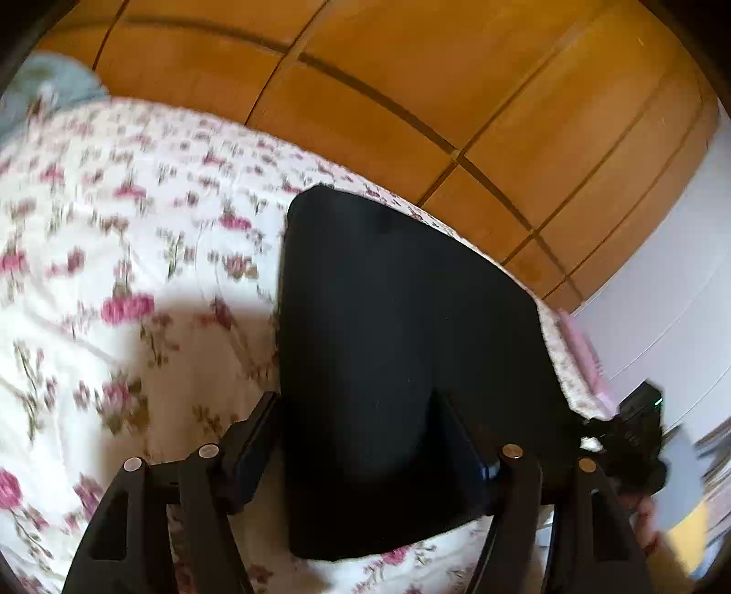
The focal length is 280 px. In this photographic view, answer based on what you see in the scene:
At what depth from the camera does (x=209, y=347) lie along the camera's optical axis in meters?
0.13

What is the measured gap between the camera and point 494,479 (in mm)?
64

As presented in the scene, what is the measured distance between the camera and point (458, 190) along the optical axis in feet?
1.85

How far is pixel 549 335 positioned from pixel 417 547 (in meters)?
0.67

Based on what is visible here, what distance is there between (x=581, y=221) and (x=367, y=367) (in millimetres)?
971

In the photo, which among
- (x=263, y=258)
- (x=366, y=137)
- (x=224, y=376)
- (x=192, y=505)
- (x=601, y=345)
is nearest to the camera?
(x=192, y=505)

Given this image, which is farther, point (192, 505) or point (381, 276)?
point (381, 276)

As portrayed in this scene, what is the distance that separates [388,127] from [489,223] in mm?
370

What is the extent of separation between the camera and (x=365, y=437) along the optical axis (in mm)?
109

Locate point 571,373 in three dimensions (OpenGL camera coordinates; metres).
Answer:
(0.525, -0.143, -0.542)

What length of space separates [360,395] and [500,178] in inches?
25.69

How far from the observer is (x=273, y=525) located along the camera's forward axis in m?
0.09

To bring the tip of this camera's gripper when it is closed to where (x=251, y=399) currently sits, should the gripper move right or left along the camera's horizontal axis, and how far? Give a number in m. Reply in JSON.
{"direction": "left", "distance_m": 0.051}

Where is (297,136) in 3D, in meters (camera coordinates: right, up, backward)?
(-0.113, 0.323, -0.422)

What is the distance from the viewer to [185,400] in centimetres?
10.1

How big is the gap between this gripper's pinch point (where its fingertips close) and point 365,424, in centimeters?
2.2

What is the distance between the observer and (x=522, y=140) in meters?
0.47

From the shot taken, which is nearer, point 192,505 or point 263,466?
point 192,505

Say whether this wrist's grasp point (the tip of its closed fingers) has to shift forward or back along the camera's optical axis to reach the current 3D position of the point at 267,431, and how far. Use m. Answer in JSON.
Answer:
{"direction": "back", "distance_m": 0.036}

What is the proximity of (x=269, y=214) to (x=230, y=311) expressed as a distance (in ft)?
0.41

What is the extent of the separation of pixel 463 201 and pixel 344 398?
2.024 ft

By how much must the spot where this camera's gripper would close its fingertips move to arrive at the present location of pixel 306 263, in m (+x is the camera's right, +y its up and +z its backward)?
(-0.031, 0.066, -0.030)

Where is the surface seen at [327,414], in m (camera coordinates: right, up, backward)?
(-0.013, -0.041, -0.112)

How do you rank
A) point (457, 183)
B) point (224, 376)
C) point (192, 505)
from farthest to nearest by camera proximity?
point (457, 183)
point (224, 376)
point (192, 505)

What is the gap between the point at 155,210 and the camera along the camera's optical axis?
0.15 m

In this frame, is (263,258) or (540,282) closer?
(263,258)

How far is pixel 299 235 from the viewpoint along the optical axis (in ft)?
0.59
